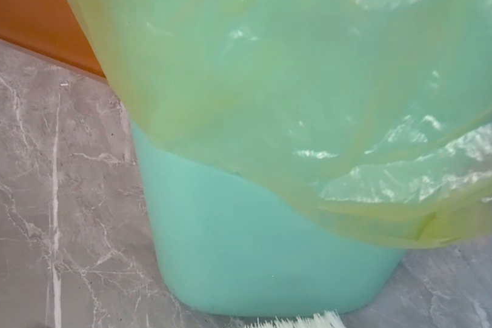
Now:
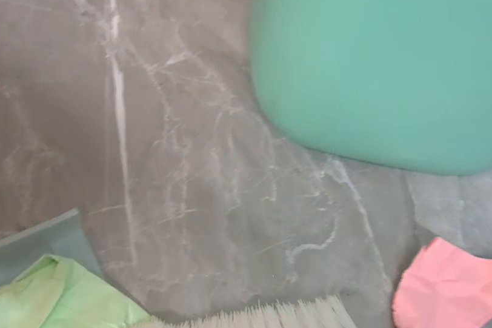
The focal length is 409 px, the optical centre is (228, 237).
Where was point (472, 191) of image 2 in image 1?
[358, 323]
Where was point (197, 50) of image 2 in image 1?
[121, 247]
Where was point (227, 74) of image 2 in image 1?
[145, 262]
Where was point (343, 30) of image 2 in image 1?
[194, 246]
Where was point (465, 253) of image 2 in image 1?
out of view
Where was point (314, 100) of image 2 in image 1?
[198, 286]
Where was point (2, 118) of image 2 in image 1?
out of view
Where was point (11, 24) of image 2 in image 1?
out of view
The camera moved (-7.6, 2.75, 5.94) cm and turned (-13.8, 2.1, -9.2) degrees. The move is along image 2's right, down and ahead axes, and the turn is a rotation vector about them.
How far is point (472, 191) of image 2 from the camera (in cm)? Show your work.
Same point in image 1: (358, 323)
Lens distortion: small, but non-square pixels can throw off triangulation
Depth ≈ 26.7 cm
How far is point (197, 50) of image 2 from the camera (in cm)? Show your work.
Same point in image 1: (121, 247)
Lens distortion: small, but non-square pixels can throw off triangulation
Depth ≈ 27.5 cm
